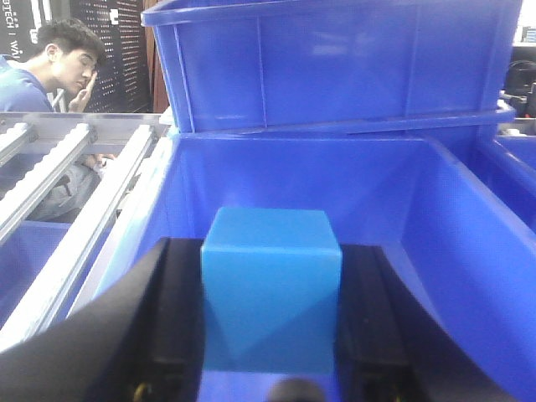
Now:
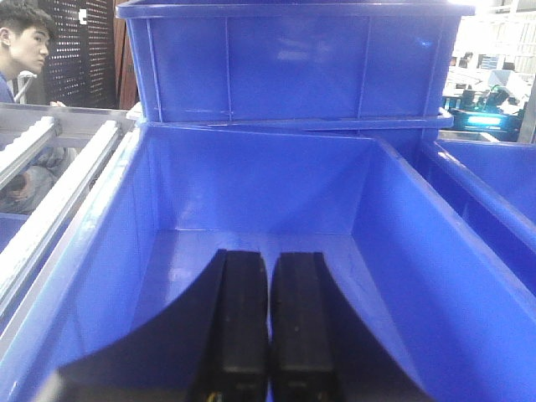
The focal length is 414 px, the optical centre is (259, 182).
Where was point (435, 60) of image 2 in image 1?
[494, 50]
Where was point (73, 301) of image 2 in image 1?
hidden
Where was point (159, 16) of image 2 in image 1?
[187, 21]
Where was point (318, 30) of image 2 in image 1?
[359, 24]
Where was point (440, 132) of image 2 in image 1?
[500, 128]
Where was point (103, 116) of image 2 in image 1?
[136, 121]
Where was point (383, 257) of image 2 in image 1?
[440, 272]
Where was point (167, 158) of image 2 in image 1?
[202, 169]
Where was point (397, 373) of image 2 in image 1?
on the gripper
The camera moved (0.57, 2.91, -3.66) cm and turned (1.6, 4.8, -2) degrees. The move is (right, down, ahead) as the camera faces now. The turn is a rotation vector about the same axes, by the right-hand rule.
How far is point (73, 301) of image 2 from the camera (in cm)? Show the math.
Same point in image 1: hidden, so can't triangulate
Depth ≈ 29.0 cm
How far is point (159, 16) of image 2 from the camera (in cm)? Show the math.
Same point in image 1: (187, 21)
Lens distortion: small
With the camera's turn undone = (187, 21) rotated by (-1.6, -4.8, 2) degrees = (157, 28)
Shift in y = 28 − 16 = 12 px
Pixels from centre = 28 − 182 = -154 px
Depth = (focal length × move down − pixels from centre × move ahead) / shift = (414 × 2.91 − (-154) × (-3.66)) / 12 = (1204.74 − 563.64) / 12 = 641.1 / 12 = 53.4 cm
